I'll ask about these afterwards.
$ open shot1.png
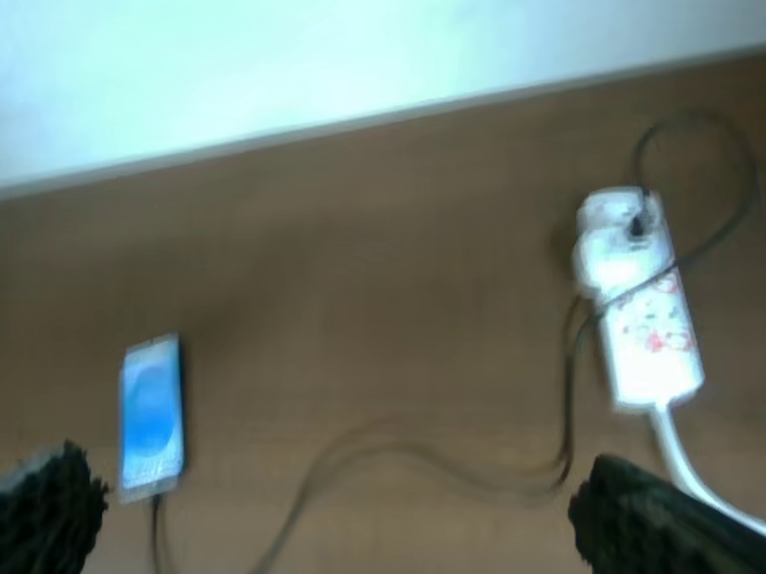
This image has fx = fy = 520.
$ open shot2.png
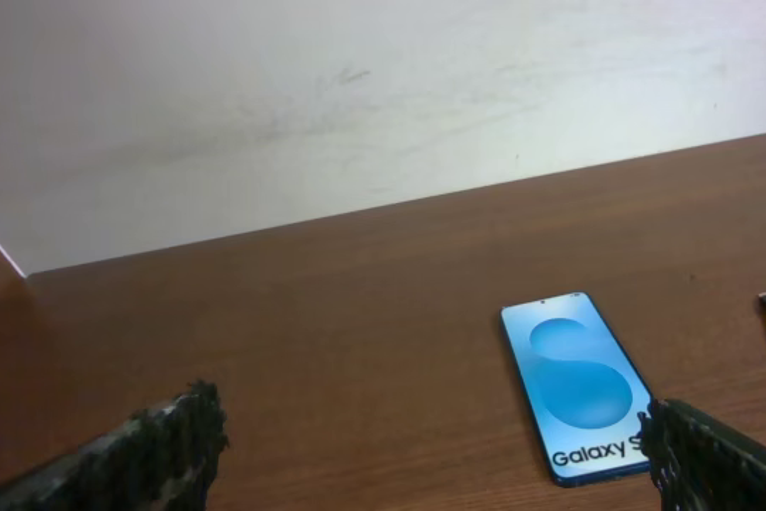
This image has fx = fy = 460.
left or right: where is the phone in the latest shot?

right

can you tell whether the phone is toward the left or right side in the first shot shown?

left

